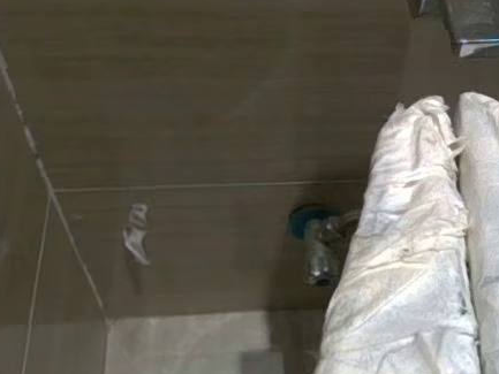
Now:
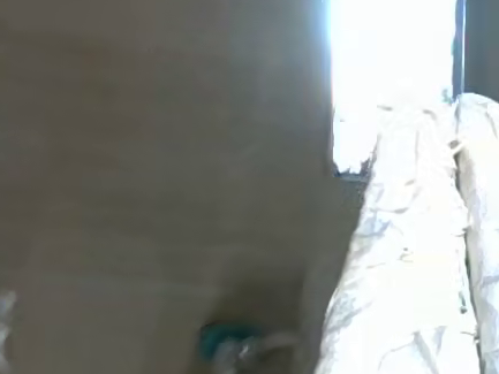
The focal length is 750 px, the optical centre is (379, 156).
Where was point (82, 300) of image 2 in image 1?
[199, 204]
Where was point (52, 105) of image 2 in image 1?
[173, 61]
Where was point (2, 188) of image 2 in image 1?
[137, 125]
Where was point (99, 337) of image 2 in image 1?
[213, 231]
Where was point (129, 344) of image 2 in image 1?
[237, 234]
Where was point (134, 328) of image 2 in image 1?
[240, 221]
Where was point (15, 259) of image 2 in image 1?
[147, 178]
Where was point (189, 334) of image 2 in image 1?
[283, 221]
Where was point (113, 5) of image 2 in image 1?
out of view
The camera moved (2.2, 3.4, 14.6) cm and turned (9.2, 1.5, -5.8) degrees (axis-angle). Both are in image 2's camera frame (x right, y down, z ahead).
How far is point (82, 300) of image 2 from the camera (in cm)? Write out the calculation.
Same point in image 1: (199, 204)
Lens distortion: small
Without the rotation = (199, 204) rotated by (-9.2, -1.5, 5.8) degrees = (164, 308)
Parallax in x = 164 - 82 = 82 px
Pixels from centre = 164 - 379 = -215 px
Depth = (focal length × move right - pixels from centre × move ahead) / parallax = (750 × 2.2 - (-215) × 14.6) / 82 = (1650 - (-3139)) / 82 = 4789 / 82 = 58.4 cm
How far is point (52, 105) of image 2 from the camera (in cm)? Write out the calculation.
Same point in image 1: (173, 61)
Lens distortion: small
Without the rotation = (173, 61) rotated by (-9.2, -1.5, 5.8) degrees = (158, 160)
Parallax in x = 158 - 52 = 106 px
Pixels from centre = 158 - 379 = -221 px
Depth = (focal length × move right - pixels from centre × move ahead) / parallax = (750 × 2.2 - (-221) × 14.6) / 106 = (1650 - (-3226.6)) / 106 = 4876.6 / 106 = 46.0 cm
